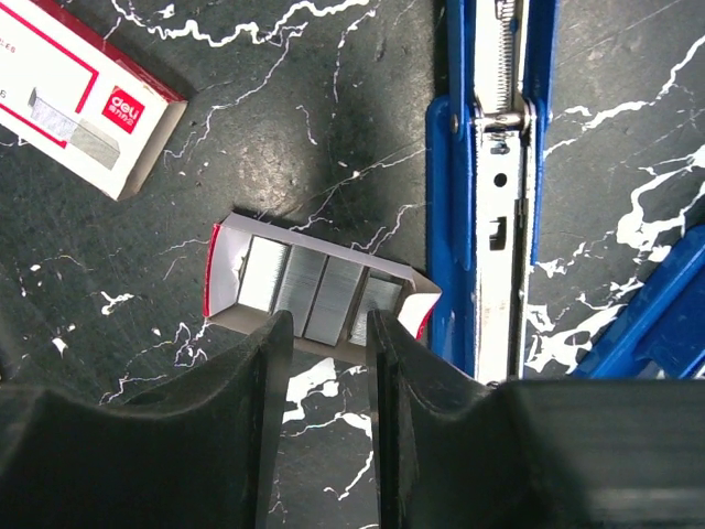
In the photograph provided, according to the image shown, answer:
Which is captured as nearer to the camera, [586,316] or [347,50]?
[347,50]

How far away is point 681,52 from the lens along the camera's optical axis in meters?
0.128

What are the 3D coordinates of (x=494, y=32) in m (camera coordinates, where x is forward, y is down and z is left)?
(0.110, -0.060, -0.036)

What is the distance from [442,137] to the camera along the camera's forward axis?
13.1 cm

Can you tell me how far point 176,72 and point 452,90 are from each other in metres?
0.085

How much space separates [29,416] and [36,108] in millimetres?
129

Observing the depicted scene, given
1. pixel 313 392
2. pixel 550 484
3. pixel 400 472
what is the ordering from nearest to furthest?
pixel 550 484 → pixel 400 472 → pixel 313 392

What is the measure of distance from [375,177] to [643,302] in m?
0.106

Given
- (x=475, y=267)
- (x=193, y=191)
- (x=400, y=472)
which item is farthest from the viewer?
(x=193, y=191)

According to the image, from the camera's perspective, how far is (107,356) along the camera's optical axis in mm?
178

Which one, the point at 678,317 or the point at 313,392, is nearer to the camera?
the point at 678,317

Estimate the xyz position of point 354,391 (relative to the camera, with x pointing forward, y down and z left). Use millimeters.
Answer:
(180, 51, 0)

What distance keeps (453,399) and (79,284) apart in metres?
0.155

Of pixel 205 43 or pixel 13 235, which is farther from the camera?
pixel 13 235

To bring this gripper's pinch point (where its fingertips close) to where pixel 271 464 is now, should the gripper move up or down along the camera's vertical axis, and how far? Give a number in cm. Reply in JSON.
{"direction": "down", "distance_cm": 3.9}

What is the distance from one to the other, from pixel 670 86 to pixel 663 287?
0.066 m

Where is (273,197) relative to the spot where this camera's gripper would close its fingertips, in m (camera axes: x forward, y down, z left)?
(0.000, -0.041, 0.019)

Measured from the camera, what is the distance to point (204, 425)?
0.062 m

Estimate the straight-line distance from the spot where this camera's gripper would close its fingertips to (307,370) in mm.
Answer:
38

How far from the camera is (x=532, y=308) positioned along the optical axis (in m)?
0.162

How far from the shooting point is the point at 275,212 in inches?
5.96

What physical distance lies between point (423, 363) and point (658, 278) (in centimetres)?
11.1

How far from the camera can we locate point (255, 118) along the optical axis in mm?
140

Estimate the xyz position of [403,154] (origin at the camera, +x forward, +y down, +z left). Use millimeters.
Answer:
(142, -37, -17)

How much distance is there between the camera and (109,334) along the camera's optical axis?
0.571ft

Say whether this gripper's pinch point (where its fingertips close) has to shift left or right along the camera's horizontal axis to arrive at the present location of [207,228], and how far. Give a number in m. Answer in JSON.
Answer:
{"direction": "left", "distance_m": 0.044}

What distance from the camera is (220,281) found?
0.503 feet
